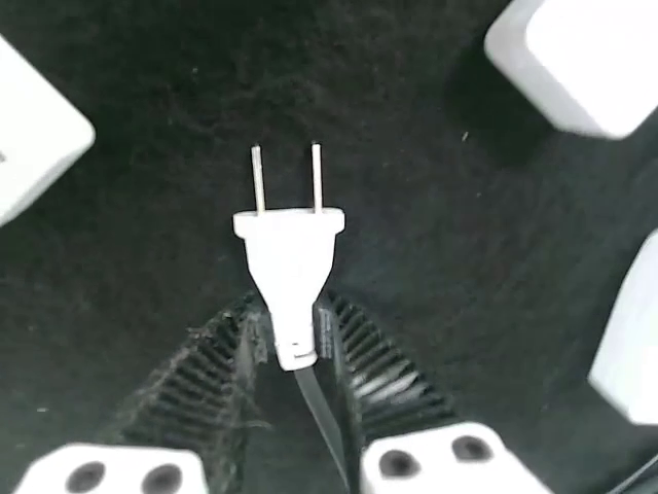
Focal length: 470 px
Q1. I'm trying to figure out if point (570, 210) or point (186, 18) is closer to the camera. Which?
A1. Pretty sure it's point (186, 18).

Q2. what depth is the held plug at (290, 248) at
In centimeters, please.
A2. Somewhere near 10.5 cm.

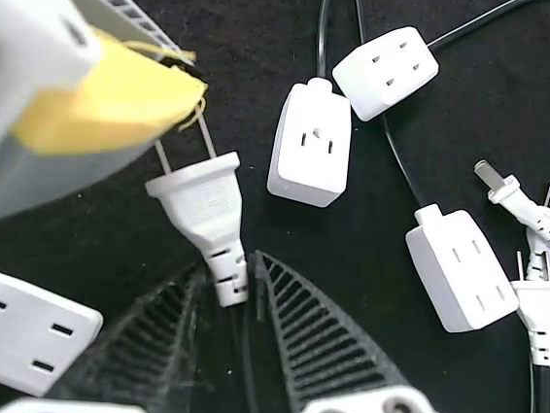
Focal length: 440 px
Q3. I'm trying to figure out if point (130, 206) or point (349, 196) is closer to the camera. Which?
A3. Pretty sure it's point (130, 206).

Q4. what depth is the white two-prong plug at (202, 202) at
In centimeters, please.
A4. Somewhere near 11.2 cm.

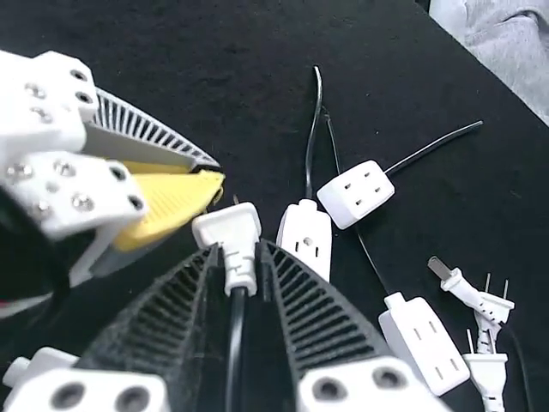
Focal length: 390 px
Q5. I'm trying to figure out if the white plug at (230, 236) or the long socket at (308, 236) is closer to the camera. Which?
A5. Pretty sure it's the white plug.

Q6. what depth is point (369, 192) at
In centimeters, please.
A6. Somewhere near 24.9 cm.

